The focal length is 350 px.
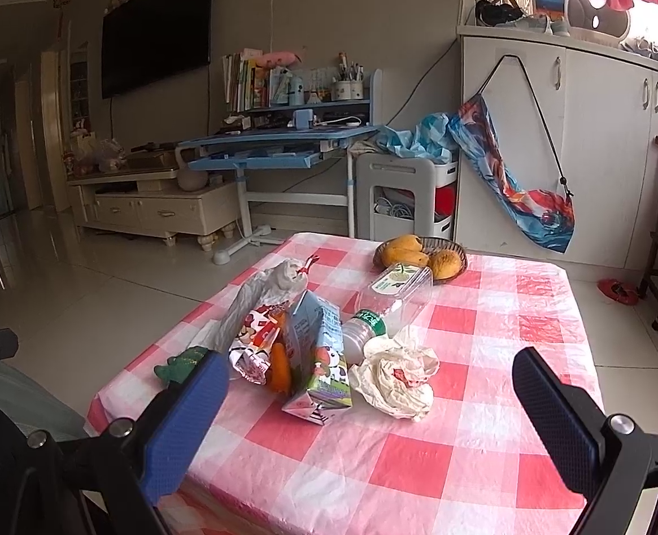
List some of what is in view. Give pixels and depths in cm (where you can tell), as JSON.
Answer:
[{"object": "red-and-white wrapper", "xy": [252, 336], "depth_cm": 29.7}, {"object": "crumpled paper wad", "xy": [399, 375], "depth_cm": 28.8}, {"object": "red-and-white checked cloth", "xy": [427, 466], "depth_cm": 23.0}, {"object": "blue milk carton", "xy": [317, 359], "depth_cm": 27.3}, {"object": "empty clear bottle", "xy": [388, 308]}, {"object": "blue desk", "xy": [280, 149], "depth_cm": 120.7}]

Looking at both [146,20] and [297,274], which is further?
[146,20]

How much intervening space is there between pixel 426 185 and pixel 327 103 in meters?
0.59

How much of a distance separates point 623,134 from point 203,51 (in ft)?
6.80

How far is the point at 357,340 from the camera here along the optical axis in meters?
0.33

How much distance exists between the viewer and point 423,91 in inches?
52.51

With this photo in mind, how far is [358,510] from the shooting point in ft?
0.66

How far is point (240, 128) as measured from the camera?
1.52 meters

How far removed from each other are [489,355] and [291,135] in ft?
3.25

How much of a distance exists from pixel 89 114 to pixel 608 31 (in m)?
3.59

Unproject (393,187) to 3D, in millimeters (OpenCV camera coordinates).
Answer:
(246, -310, 1303)

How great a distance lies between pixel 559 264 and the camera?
1208 mm

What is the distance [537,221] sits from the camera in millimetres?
1105

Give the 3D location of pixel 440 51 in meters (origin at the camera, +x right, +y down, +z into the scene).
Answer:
(0.454, -0.926, 1.223)

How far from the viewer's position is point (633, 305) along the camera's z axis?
0.99 meters

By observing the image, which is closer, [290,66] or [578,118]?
[578,118]

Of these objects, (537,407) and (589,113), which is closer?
(537,407)

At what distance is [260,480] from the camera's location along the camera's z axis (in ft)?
0.75
